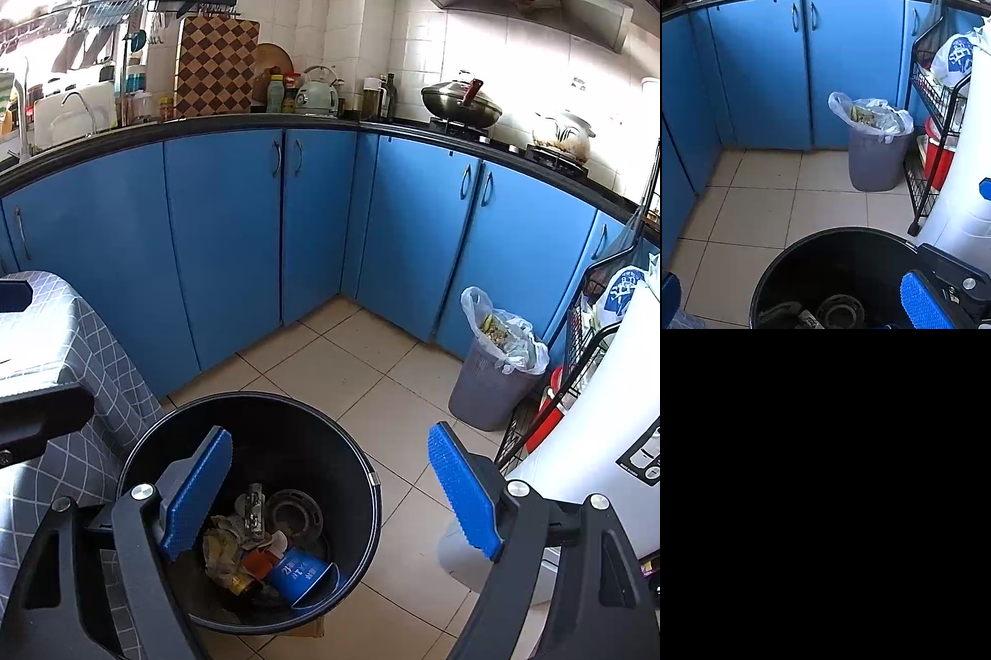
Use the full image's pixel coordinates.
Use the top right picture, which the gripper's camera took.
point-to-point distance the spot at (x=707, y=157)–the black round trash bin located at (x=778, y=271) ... 0.989 meters
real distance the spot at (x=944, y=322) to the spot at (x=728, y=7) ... 1.119 meters
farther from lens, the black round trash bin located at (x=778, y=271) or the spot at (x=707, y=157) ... the spot at (x=707, y=157)
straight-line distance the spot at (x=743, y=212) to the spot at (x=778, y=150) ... 0.421 meters
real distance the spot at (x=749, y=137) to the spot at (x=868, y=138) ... 0.613 meters
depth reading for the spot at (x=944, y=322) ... 0.072 meters
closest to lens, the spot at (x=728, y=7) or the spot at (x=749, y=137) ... the spot at (x=728, y=7)
